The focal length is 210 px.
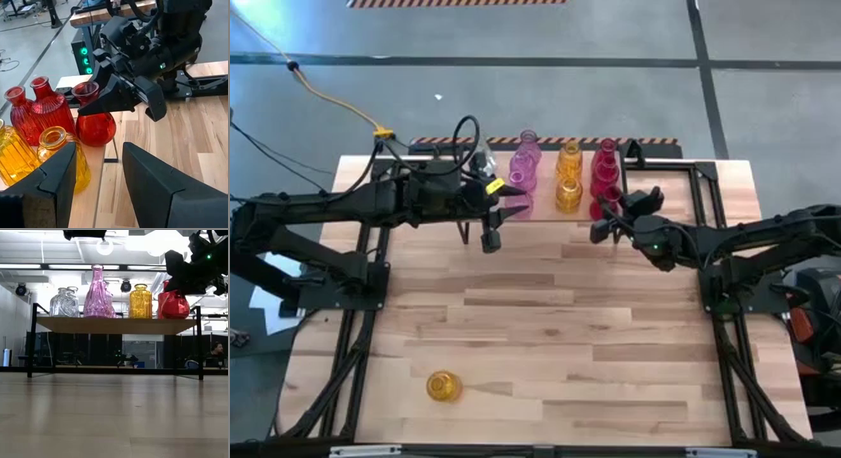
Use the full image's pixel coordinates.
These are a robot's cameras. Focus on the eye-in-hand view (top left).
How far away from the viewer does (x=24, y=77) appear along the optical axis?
2.881 metres

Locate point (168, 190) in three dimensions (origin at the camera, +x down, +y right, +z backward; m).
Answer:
(0.023, 0.016, -0.064)

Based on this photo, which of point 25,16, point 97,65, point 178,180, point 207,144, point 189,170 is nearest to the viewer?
point 178,180

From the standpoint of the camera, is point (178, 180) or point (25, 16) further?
point (25, 16)

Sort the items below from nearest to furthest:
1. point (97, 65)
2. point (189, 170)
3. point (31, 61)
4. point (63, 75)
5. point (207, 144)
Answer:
1. point (97, 65)
2. point (189, 170)
3. point (207, 144)
4. point (63, 75)
5. point (31, 61)

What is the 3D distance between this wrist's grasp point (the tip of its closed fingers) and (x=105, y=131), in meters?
0.224

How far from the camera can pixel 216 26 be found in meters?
3.141

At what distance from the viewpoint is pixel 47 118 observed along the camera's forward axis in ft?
1.016

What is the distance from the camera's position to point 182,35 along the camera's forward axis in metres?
0.302

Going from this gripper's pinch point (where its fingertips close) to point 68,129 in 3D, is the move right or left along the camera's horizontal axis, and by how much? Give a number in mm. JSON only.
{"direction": "left", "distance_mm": 66}

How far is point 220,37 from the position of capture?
2892mm

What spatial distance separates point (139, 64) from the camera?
0.978 ft

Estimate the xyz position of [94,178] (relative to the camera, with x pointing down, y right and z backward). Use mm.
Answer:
(98, -31, -308)

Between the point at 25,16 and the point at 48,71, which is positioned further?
the point at 25,16

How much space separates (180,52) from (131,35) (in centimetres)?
8.7

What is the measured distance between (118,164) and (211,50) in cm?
259.2

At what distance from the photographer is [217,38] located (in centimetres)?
287.6

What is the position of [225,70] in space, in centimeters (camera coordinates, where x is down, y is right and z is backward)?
(-14.0, 35.5, -71.8)

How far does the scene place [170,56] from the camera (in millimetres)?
311

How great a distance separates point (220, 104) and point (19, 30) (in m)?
5.207

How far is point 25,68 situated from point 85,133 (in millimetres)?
3167

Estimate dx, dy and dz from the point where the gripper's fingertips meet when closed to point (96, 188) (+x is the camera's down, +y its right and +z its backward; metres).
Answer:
(0.088, -0.020, -0.186)

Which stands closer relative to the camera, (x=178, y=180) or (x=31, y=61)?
(x=178, y=180)

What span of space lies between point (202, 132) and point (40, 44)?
3.853 m

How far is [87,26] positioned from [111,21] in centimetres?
143.5

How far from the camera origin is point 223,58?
2.483m

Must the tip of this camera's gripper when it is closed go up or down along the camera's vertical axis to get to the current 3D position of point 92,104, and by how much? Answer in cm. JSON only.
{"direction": "up", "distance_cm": 3.3}
